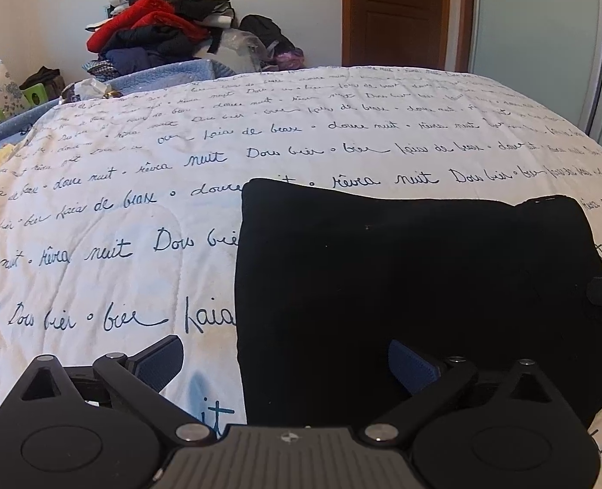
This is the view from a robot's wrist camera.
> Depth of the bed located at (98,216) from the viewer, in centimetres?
25.4 cm or so.
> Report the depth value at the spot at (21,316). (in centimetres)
Looks like 17.2 cm.
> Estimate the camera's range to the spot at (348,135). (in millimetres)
The spot at (348,135) sits about 354 mm away.
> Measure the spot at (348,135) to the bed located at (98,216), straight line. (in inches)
~11.0 in
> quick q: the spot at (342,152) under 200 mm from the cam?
no
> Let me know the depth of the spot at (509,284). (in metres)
It's roughly 0.182 m from the lens.
